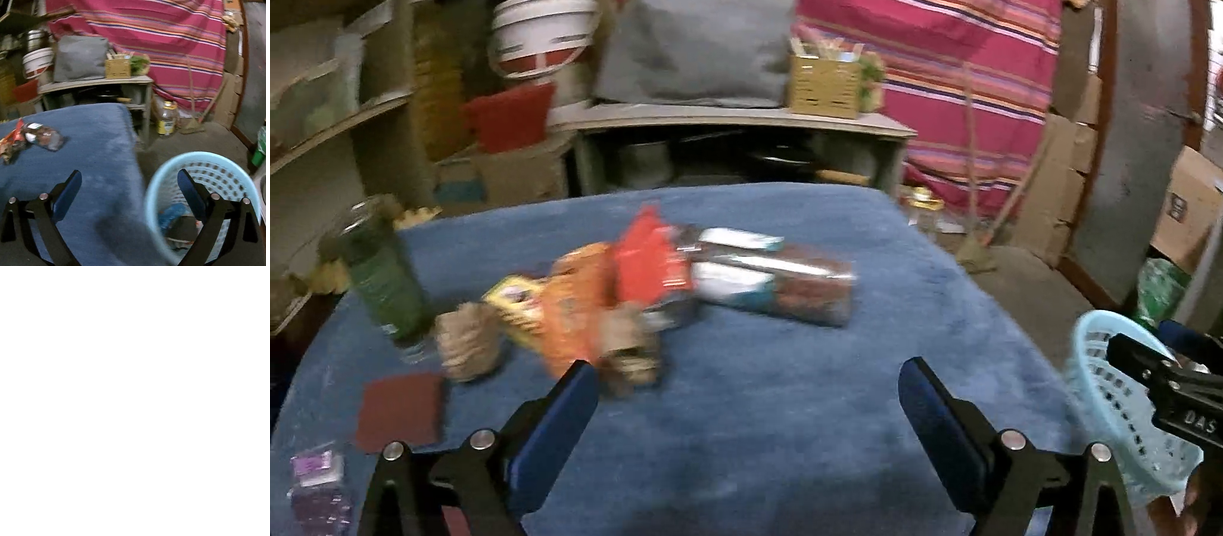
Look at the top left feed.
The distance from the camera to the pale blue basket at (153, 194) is 17.3 centimeters.
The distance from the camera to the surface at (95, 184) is 19.4 centimeters.
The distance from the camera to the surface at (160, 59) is 102.5 centimeters.
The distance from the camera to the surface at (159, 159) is 94.4 centimeters.
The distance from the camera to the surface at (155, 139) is 112.9 centimeters.
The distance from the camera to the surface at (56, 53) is 80.6 centimeters.
